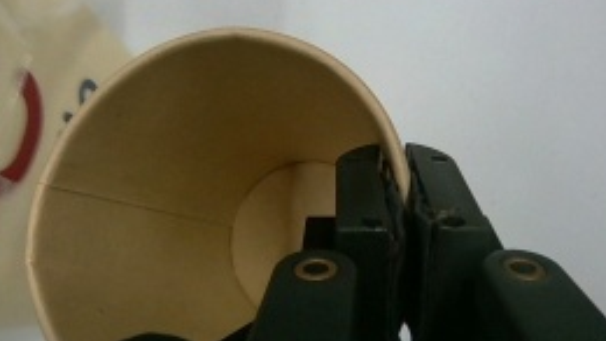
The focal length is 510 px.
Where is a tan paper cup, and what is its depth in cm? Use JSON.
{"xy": [189, 176], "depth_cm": 16.4}
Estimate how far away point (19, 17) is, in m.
0.169
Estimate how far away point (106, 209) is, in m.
0.134
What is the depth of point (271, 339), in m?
0.060
